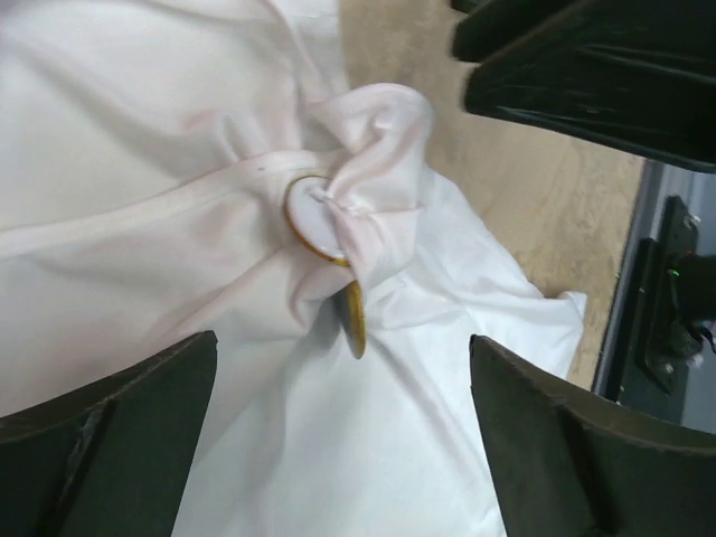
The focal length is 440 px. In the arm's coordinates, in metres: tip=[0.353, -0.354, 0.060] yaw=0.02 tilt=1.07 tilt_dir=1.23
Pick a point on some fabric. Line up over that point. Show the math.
Fabric: at (162, 122)
Going straight down, the gripper lands at: (299, 341)
Offset right in the picture ~ -0.054 m
Offset up in the picture ~ 0.079 m
Picture right, in the arm's axes = (cos(yaw), sin(yaw)) = (cos(0.02), sin(0.02)) = (1.000, 0.020)
Picture up, in the arm's axes = (-sin(yaw), cos(yaw)) = (-0.020, 1.000)
Move = offset right * picture right + offset up * picture up = -0.054 * (1.000, 0.020) + 0.079 * (-0.020, 1.000) = (-0.056, 0.078) m
Goal = tip + move = (0.353, -0.354) + (-0.056, 0.078) = (0.297, -0.276) m
Distance to move = sqrt((-0.056)**2 + 0.078**2) = 0.096 m
Lined up to begin with (within 0.02 m)? 0.096 >= 0.02, so no
